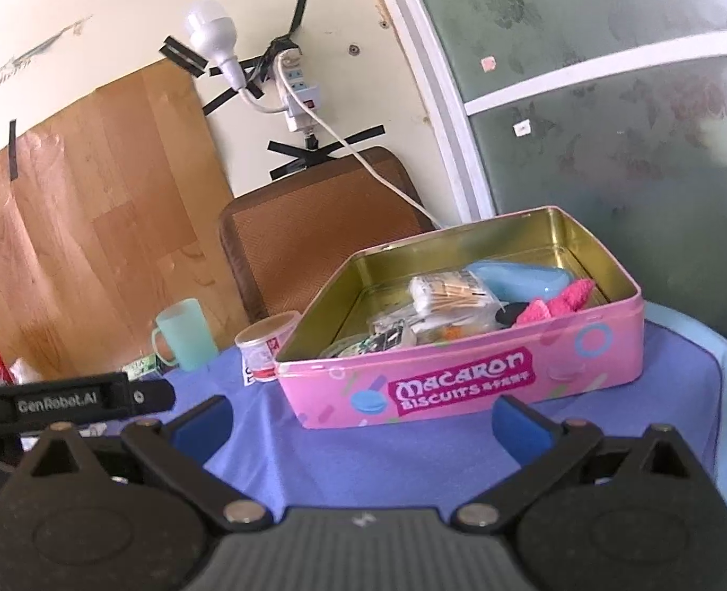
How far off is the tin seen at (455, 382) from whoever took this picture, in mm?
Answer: 274 mm
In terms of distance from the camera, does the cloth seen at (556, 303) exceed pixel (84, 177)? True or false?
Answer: False
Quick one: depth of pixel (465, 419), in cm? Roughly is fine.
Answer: 28 cm
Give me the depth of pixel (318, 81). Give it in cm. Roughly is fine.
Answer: 66 cm
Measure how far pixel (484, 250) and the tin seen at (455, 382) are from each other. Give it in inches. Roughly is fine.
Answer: 12 in
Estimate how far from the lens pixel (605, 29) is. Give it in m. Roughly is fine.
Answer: 0.31 m
